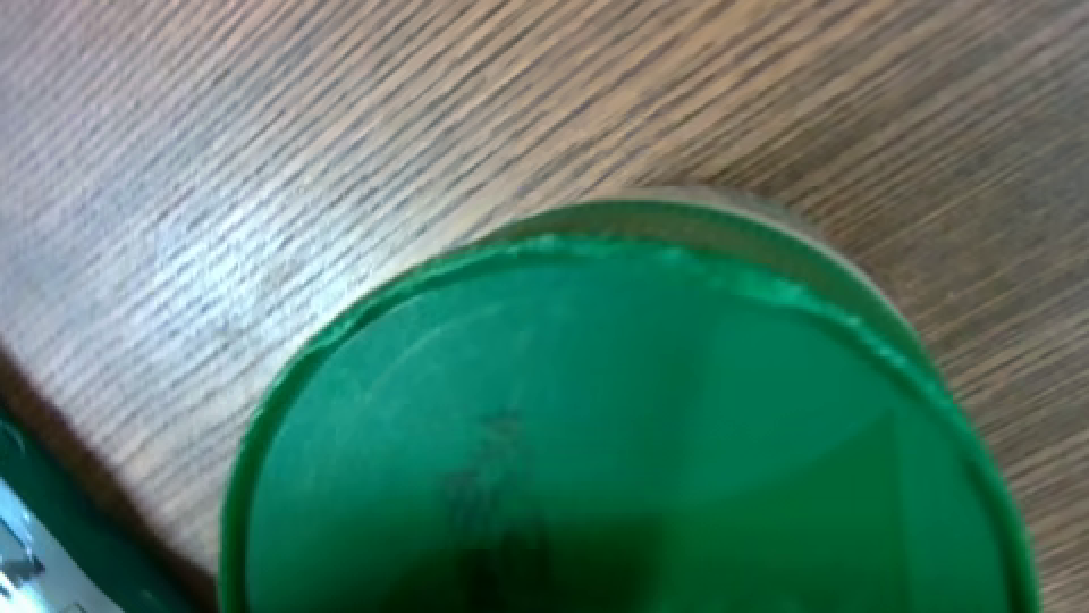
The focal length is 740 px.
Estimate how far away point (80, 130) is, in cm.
14.2
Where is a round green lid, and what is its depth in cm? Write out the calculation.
Location: (620, 491)
Opposite edges: (228, 488), (1006, 488)
Size in the image = 1006 - 228 = 778 px
Real size ≈ 7.0 cm
Distance from the camera = focal length * real size / size in the image = 740 * 7.0 / 778 = 6.7 cm
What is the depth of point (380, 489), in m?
0.066
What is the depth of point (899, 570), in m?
0.064
